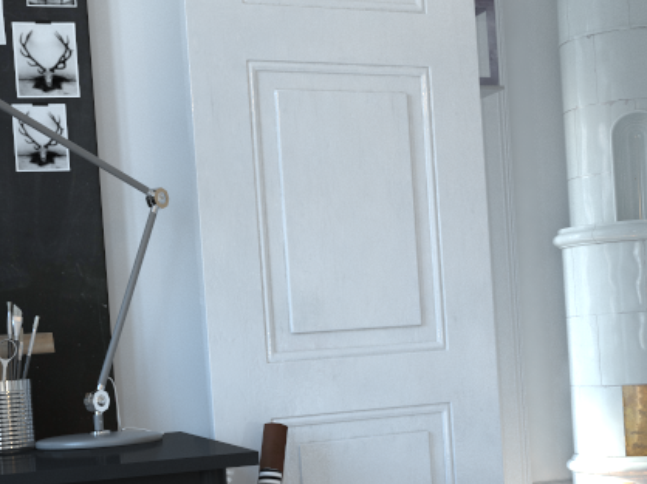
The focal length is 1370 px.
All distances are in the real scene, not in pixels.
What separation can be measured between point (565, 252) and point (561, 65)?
0.86 metres

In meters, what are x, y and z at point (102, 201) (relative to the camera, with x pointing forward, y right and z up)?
(2.84, -0.45, 0.08)

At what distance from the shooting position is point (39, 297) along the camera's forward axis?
2.73 meters

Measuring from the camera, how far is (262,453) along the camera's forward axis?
2.66 m

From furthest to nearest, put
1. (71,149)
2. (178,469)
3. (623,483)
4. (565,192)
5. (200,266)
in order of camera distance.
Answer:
(565,192) > (623,483) > (200,266) > (71,149) > (178,469)

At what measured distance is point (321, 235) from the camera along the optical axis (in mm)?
2826

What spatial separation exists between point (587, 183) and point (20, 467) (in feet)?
14.5

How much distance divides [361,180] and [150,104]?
46 cm

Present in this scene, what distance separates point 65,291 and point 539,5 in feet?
14.0

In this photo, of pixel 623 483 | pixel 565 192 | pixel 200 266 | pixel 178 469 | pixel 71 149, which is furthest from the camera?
pixel 565 192

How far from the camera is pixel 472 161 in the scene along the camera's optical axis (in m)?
3.00

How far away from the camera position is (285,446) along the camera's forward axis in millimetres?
2676

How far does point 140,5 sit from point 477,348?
101cm

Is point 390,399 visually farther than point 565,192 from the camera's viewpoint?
No

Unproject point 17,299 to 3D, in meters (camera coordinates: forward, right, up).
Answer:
(2.72, -0.60, -0.11)

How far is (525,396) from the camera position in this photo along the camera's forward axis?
629 cm

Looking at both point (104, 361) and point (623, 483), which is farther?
point (623, 483)

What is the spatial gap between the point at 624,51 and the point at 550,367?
1478 mm

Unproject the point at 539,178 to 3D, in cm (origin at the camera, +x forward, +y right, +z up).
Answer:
(647, 101, 30)

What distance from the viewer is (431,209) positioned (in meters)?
2.95

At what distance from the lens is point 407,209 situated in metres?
2.92

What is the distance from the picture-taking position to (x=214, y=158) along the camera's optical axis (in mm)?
2741

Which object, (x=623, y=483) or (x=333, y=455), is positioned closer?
(x=333, y=455)
